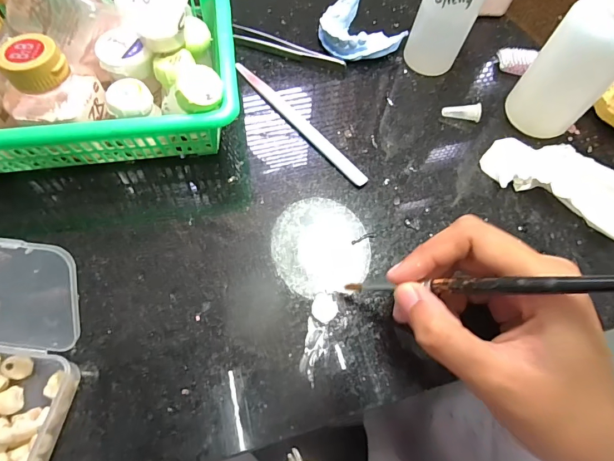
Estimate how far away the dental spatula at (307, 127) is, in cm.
27.7
